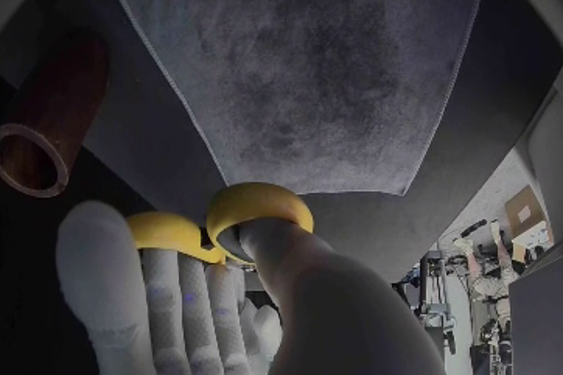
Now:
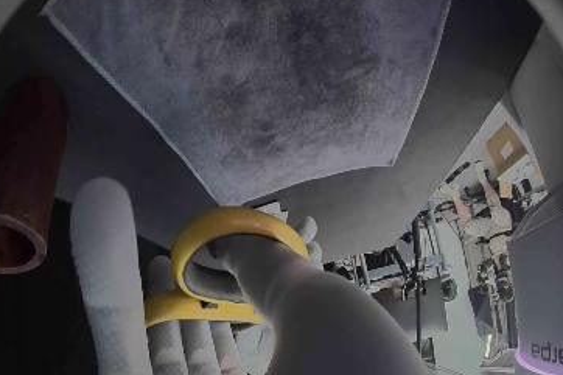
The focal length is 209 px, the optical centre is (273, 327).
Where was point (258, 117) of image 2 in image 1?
[279, 119]
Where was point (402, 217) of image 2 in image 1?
[409, 252]
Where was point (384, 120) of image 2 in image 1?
[399, 147]
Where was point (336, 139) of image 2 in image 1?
[351, 156]
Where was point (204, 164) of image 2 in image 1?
[224, 152]
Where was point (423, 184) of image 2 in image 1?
[433, 221]
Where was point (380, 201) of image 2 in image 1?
[389, 231]
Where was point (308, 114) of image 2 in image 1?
[326, 126]
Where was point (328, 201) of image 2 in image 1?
[338, 219]
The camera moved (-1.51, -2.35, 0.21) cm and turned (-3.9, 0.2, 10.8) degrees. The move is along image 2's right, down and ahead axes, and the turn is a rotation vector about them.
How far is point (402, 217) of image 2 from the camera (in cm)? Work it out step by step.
Same point in image 1: (409, 252)
Lens distortion: too large to triangulate
Depth by eye ~ 45.9 cm
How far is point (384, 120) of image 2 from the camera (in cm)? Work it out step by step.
Same point in image 1: (399, 147)
Lens distortion: too large to triangulate
Depth by eye ~ 19.3 cm
